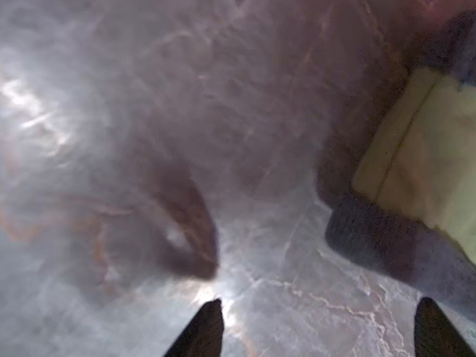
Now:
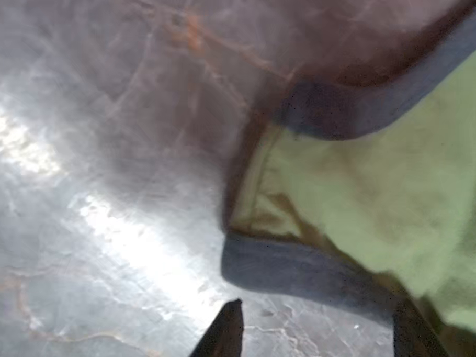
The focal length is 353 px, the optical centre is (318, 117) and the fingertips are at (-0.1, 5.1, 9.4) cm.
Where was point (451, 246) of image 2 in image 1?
out of view
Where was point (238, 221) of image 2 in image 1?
[361, 178]
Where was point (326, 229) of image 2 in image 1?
[445, 202]
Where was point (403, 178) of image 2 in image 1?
out of view
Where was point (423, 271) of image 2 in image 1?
out of view
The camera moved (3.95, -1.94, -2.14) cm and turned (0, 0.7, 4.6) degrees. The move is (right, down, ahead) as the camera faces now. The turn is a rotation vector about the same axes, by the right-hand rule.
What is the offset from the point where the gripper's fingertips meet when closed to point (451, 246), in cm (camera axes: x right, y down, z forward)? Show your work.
Same point in image 1: out of view, so can't triangulate
Depth ≈ 16.0 cm
Right of the camera ≈ 6.0 cm
Down from the camera ≈ 5.5 cm
Offset = (right, down, depth) - fingertips = (6.0, 5.5, 16.0) - (-0.1, 5.1, 9.4) = (6.1, 0.4, 6.6) cm
Between the fingers? no
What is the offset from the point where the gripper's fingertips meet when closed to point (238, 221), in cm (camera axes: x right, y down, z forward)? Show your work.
Same point in image 1: (361, 178)
Lens distortion: small
With the camera's turn undone = (361, 178) rotated by (0, -0.7, -4.6) degrees = (361, 174)
Parallax in x = 361 - 238 = 123 px
Pixels from centre = 361 - 318 = 43 px
Depth = (focal length × move right - pixels from centre × move ahead) / parallax = (353 × 3.95 - 43 × (-2.14)) / 123 = (1394.35 - (-92.02)) / 123 = 1486.37 / 123 = 12.1 cm
Right of the camera ≈ -2.7 cm
Down from the camera ≈ 3.3 cm
Offset = (right, down, depth) - fingertips = (-2.7, 3.3, 12.1) - (-0.1, 5.1, 9.4) = (-2.6, -1.8, 2.7) cm
Between the fingers? no
